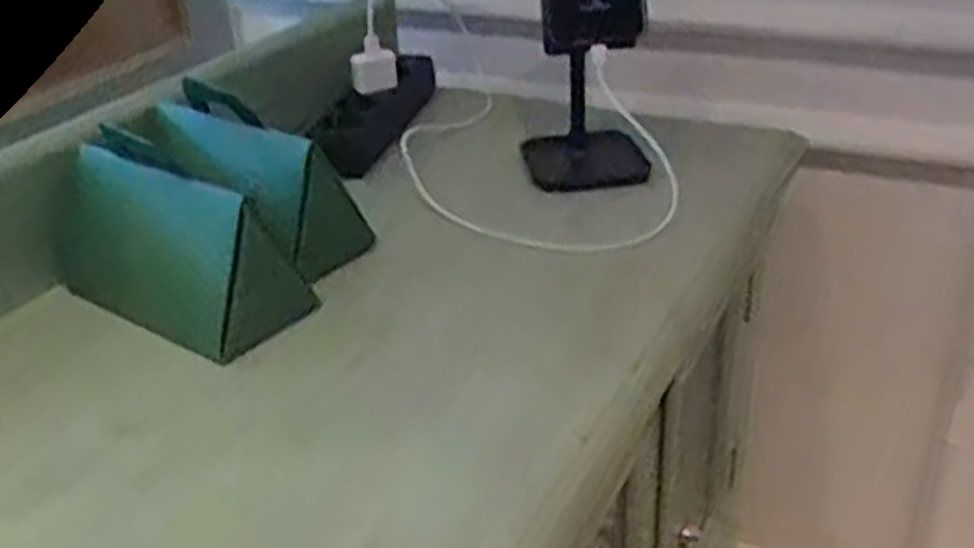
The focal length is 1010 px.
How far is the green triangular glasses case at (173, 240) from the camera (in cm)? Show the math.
Edge pixels: (71, 189), (319, 304)
Physical span ≈ 17.4 cm
Apparent span = √((319 - 71)² + (304 - 189)²) = 273 px
Depth = focal length × physical span / apparent span = 1010 × 17.4 / 273 = 64.4 cm
